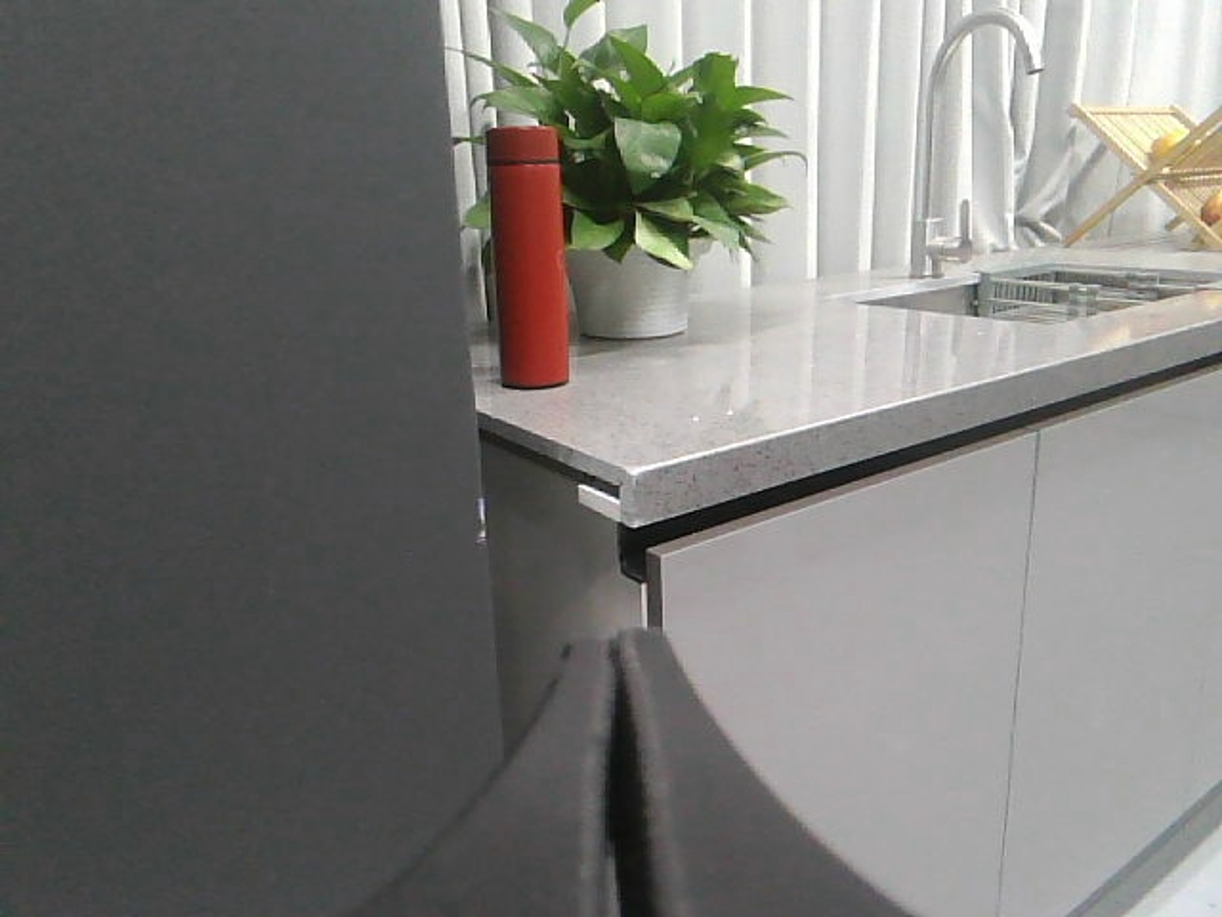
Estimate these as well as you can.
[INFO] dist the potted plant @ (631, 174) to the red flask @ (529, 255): 19.5 cm
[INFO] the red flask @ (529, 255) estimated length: 24.2 cm
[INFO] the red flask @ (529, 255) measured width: 6.7 cm
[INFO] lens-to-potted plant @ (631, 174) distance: 100.3 cm
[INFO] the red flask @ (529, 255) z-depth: 87.5 cm
